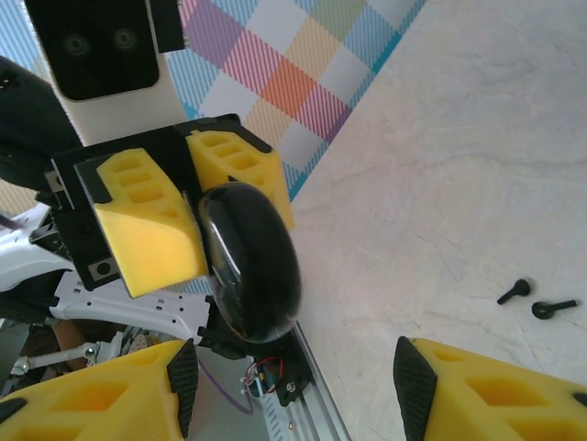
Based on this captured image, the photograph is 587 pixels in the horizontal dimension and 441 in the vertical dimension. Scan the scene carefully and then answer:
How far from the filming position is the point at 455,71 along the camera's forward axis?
52.6 centimetres

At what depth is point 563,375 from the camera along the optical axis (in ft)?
0.929

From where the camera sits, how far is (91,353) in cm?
126.3

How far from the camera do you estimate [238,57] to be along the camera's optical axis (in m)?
0.673

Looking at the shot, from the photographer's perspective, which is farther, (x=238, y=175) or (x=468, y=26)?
(x=468, y=26)

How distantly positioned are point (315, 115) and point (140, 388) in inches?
29.65

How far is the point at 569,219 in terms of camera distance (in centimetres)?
32.5

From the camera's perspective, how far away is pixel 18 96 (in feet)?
0.711

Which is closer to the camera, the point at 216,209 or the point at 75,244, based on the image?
the point at 216,209

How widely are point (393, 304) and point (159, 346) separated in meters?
0.402

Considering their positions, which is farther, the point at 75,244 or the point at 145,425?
the point at 75,244

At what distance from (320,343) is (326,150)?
390 mm

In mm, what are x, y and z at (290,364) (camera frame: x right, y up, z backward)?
(2, -214, -542)

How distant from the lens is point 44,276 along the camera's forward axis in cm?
44.0

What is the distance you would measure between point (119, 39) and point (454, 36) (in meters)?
0.576

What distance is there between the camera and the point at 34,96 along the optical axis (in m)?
0.223

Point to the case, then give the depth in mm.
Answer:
(252, 262), 89 mm

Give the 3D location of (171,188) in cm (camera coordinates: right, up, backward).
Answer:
(-3.9, 1.1, -11.9)
